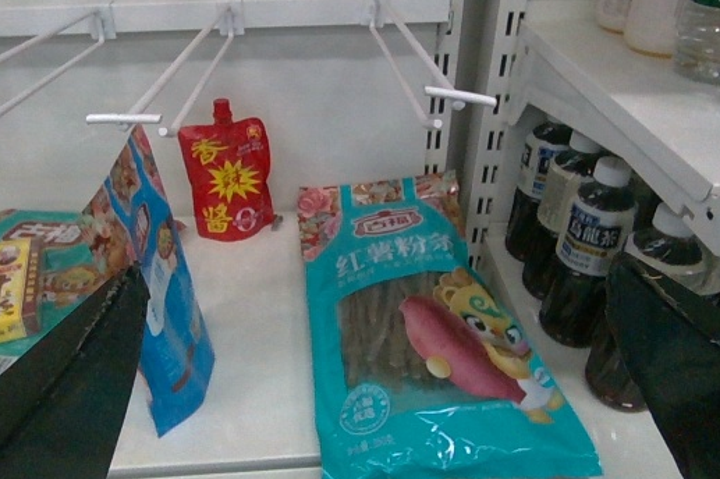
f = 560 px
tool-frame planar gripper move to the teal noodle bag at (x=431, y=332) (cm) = right by 8.7 and down by 29.7
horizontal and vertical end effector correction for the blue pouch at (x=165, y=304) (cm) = left by 12.9 and down by 24.5
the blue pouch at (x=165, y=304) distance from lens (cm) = 43.7
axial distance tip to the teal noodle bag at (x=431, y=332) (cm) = 26.4
